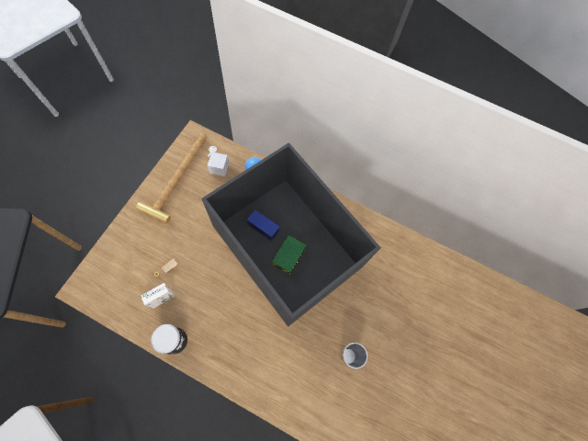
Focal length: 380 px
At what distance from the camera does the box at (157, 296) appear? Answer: 106 centimetres
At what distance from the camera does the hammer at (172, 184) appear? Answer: 124 centimetres
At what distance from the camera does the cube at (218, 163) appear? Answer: 124 centimetres
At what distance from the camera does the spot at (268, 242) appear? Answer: 121 centimetres
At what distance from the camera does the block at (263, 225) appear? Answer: 118 centimetres
